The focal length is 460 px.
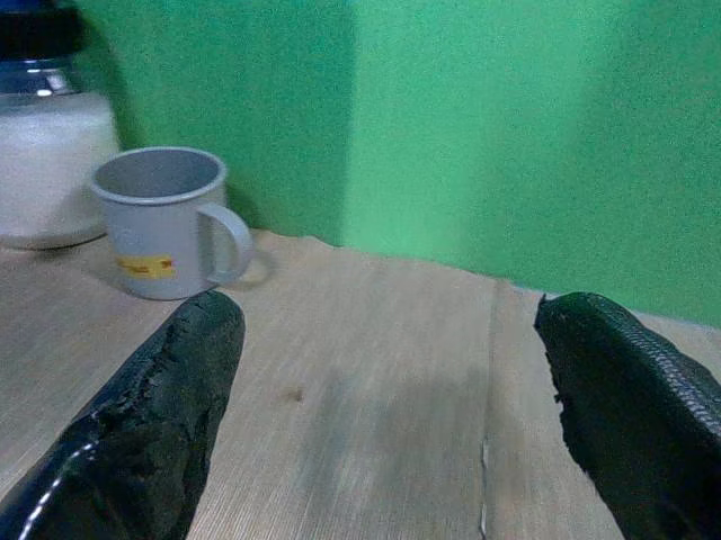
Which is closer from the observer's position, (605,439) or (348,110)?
(605,439)

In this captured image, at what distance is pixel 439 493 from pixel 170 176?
25.9 cm

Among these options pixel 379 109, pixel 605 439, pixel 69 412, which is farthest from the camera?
pixel 379 109

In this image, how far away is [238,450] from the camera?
226 mm

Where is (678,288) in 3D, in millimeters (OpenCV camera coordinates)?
(215, 13, 307)

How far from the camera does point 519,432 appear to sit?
9.81 inches

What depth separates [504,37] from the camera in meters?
0.256

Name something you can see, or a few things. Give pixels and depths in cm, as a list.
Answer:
- mug (169,222): 26.3 cm

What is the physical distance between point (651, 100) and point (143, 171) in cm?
31.6

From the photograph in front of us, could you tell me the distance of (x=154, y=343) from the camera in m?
0.074

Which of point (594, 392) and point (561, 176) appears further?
point (561, 176)

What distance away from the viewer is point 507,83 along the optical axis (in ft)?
0.881

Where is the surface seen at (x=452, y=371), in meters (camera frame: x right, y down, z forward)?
(0.056, 0.063, 0.278)

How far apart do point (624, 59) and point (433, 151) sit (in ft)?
0.382

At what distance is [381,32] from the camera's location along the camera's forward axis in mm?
273

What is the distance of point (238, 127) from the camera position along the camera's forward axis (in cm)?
33.2

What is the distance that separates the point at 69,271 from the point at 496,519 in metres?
0.314

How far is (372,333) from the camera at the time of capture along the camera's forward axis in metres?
0.300
